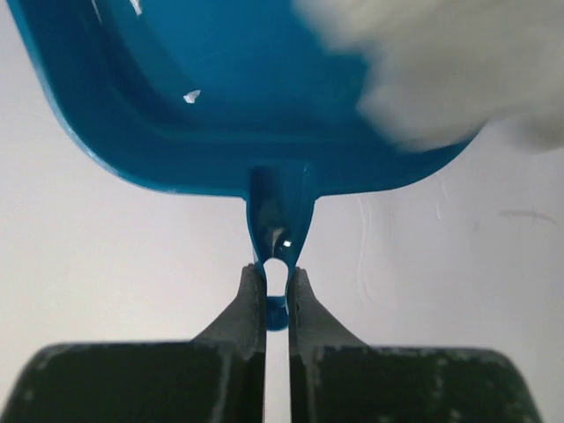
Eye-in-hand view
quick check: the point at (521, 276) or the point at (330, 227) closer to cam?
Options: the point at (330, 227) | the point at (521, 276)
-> the point at (330, 227)
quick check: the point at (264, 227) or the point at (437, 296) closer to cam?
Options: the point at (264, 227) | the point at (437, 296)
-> the point at (264, 227)
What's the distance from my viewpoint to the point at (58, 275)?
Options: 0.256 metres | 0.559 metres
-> 0.256 metres
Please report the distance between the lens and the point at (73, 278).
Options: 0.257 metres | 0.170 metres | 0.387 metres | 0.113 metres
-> 0.257 metres
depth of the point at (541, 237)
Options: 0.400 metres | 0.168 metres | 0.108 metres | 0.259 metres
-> 0.259 metres
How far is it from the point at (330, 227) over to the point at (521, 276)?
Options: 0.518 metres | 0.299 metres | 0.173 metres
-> 0.173 metres
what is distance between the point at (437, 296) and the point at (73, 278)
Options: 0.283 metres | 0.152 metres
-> 0.283 metres
